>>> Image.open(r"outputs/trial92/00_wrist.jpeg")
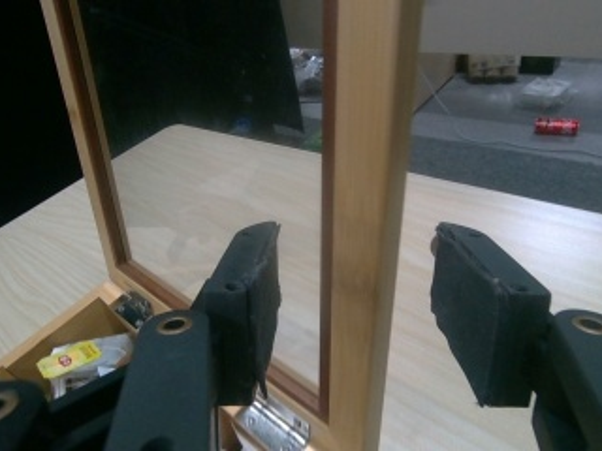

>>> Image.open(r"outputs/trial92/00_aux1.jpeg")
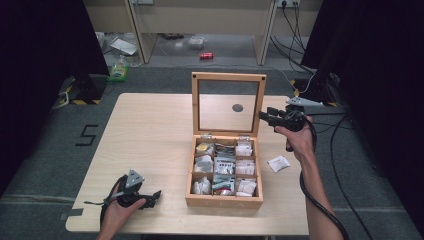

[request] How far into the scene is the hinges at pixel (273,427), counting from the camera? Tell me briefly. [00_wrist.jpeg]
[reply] The hinges at pixel (273,427) sits 7.6 inches from the camera.
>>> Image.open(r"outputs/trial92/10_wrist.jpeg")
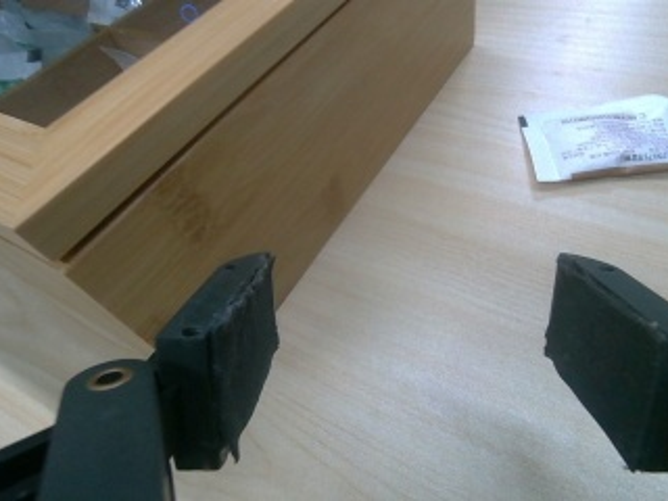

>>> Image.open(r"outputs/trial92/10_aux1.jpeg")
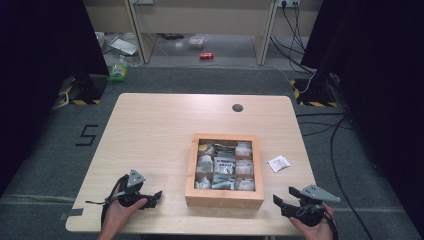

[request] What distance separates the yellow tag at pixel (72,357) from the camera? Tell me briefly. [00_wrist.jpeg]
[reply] The z-distance from the camera to the yellow tag at pixel (72,357) is 10.3 inches.
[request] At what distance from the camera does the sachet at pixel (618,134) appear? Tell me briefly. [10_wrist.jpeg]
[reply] Seen from the camera, the sachet at pixel (618,134) lies at a depth of 7.1 inches.
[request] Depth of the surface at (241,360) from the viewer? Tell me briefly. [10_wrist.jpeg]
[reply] The surface at (241,360) has a depth from the camera of 3.0 inches.
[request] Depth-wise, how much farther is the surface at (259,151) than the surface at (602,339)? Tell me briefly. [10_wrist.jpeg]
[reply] Relative to the surface at (602,339), the surface at (259,151) is further back by 2.5 inches.
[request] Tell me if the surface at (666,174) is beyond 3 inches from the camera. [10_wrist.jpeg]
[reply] Yes.
